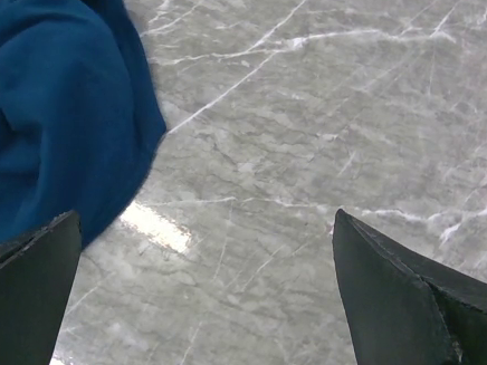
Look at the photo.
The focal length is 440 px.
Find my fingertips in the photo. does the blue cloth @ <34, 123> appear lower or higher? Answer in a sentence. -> In the photo, the blue cloth @ <34, 123> appears higher than the fingertips.
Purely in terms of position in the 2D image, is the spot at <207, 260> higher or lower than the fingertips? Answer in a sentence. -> The spot at <207, 260> is lower in the 2D image.
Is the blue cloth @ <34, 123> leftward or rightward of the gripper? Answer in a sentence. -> The lateral correction needed for the blue cloth @ <34, 123> is to the left.
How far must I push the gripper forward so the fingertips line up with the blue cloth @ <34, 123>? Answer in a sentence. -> Moving straight along its axis, the tool tip reaches the level of the blue cloth @ <34, 123> after 13.5 centimeters.
